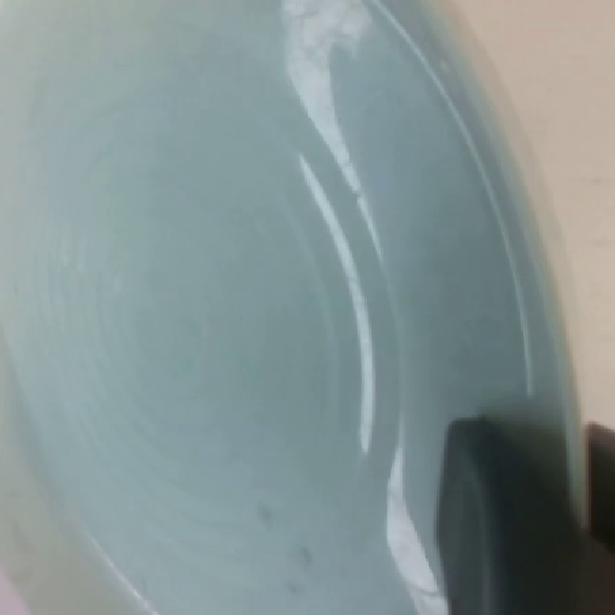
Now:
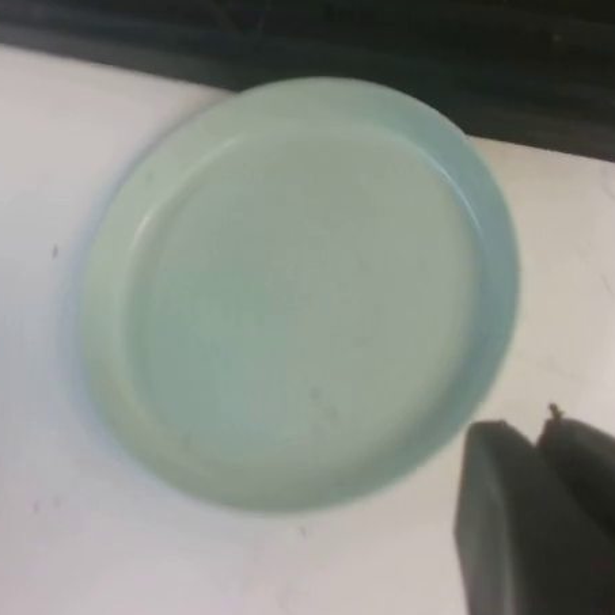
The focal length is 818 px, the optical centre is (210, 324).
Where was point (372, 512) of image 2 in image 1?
hidden
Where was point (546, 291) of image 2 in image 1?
out of view
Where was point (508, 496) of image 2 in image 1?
on the gripper
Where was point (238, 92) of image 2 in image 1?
out of view
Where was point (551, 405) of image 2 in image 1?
out of view
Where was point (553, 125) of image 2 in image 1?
out of view
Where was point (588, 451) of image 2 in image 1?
on the gripper
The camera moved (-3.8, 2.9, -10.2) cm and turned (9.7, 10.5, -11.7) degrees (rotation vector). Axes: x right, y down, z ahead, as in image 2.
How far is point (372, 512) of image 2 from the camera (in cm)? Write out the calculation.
In image 1: hidden, so can't triangulate
Estimated depth: about 32.1 cm
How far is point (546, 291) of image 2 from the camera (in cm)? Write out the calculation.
In image 1: out of view, so can't triangulate
Estimated depth: about 31.6 cm
